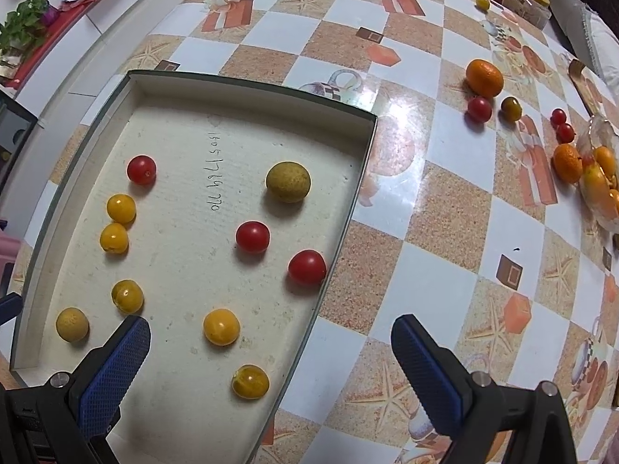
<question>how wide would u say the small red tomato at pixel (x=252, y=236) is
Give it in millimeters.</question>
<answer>20 mm</answer>
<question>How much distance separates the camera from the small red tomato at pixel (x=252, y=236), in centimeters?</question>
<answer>16.8 cm</answer>
